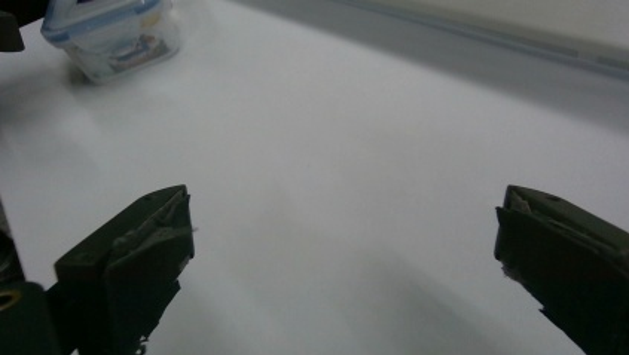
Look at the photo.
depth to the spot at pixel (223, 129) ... 21.3 centimeters
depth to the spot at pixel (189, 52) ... 28.1 centimeters
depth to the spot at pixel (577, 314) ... 6.6 centimeters
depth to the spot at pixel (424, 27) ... 24.4 centimeters
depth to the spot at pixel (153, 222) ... 7.3 centimeters
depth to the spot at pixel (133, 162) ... 20.9 centimeters
